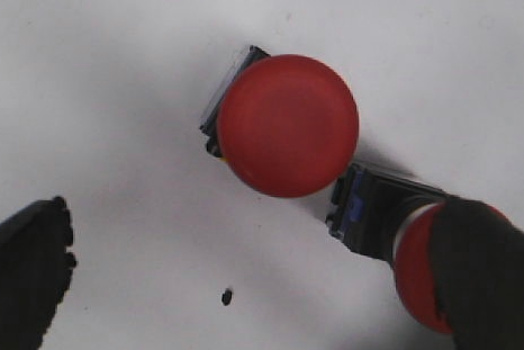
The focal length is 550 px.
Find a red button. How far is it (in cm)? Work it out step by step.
Pixel: (289, 111)
Endpoints: (238, 176), (338, 76)
Apparent span = √((338 - 238)² + (176 - 76)²) = 141 px
True span ≈ 3.8 cm
Distance from the camera = focal length × true span / apparent span = 550 × 3.8 / 141 = 14.8 cm
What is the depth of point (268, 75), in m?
0.146
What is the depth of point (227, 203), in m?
0.222
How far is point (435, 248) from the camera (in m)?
0.111
